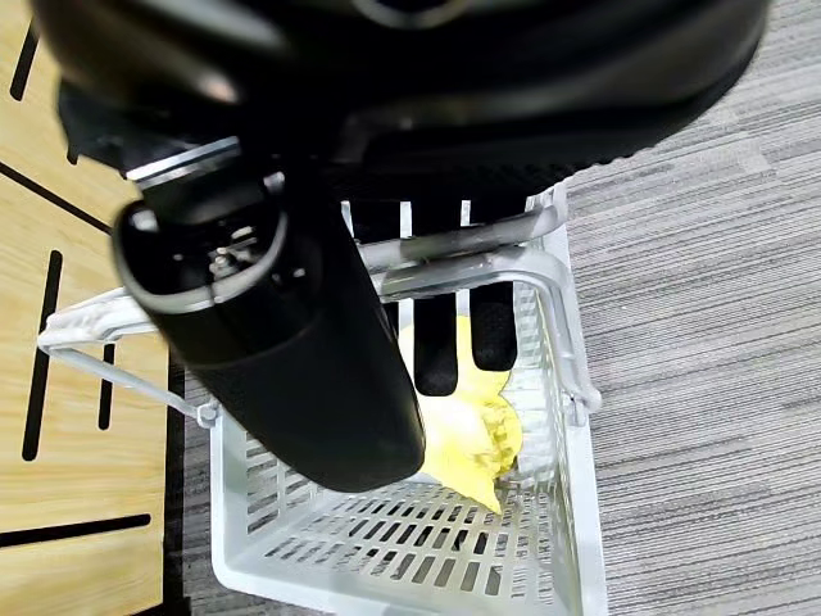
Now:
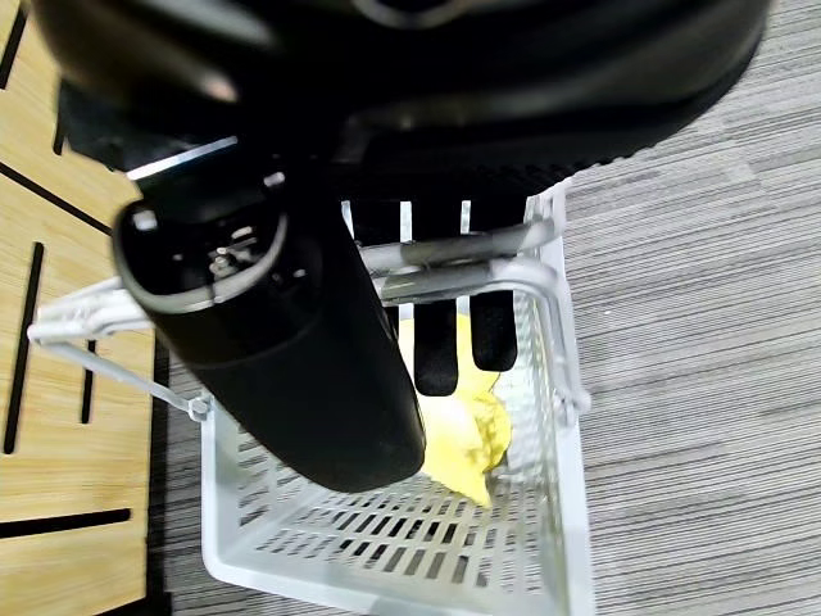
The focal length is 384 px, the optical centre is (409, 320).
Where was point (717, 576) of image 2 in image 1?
[742, 573]
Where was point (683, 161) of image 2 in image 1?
[696, 153]
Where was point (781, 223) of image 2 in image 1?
[798, 213]
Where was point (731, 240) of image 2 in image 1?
[748, 231]
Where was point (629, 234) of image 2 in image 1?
[644, 227]
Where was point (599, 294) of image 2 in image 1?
[615, 289]
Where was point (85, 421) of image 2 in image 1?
[104, 427]
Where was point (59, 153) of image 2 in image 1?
[74, 162]
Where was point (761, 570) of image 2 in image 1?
[786, 566]
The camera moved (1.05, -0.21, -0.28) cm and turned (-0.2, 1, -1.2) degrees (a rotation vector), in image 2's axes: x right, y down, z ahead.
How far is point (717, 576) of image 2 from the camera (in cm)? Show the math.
Same point in image 1: (742, 573)
Lens distortion: small
With the camera's turn undone = (742, 573) rotated by (0.2, -1, 1.2) degrees = (724, 574)
Disparity in x = 724 - 717 = 7 px, too small to triangulate
Depth by eye ~ 48.1 cm
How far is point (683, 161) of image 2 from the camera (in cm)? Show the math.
Same point in image 1: (696, 153)
Lens distortion: small
With the camera's turn undone = (696, 153) rotated by (0.2, -1, 1.2) degrees = (689, 159)
Disparity in x = 689 - 683 = 6 px, too small to triangulate
Depth by eye ~ 69.6 cm
